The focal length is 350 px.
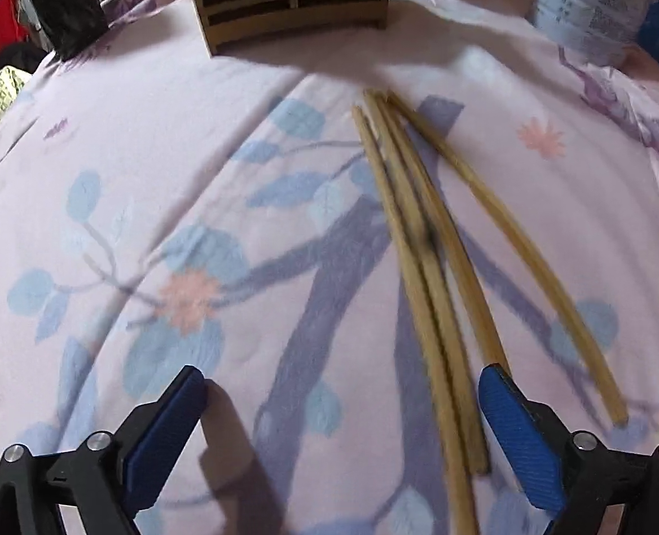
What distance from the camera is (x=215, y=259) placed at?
139 millimetres

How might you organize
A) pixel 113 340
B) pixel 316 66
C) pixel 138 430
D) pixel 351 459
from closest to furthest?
pixel 138 430
pixel 351 459
pixel 113 340
pixel 316 66

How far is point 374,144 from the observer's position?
0.163 metres

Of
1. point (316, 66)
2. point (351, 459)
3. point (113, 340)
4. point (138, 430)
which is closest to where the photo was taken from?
point (138, 430)

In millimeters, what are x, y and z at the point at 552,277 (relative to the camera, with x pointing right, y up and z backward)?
(96, -4, -128)

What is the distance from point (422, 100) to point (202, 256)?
0.148m

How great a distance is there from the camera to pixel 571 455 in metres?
0.058

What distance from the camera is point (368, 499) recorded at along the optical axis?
9.6cm

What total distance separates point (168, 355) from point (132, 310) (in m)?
0.028

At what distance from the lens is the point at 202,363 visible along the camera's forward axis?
0.392 feet

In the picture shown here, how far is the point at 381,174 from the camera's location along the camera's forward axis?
0.153 m

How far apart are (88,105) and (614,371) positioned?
38.1 cm

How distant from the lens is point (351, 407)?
0.111 metres

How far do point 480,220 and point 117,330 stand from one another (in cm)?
16.5

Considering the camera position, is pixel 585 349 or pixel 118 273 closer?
pixel 585 349

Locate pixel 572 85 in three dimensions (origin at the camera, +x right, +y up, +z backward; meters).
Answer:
(0.193, 0.148, -0.198)

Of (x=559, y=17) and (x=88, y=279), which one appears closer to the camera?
(x=88, y=279)

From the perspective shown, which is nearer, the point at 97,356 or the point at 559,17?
the point at 97,356

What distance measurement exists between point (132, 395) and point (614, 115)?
0.351 meters

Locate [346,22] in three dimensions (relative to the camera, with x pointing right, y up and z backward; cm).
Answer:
(1.2, 19.7, -22.9)

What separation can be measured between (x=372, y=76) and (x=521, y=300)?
158mm

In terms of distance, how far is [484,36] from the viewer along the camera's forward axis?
0.225 meters

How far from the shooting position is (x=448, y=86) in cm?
18.8
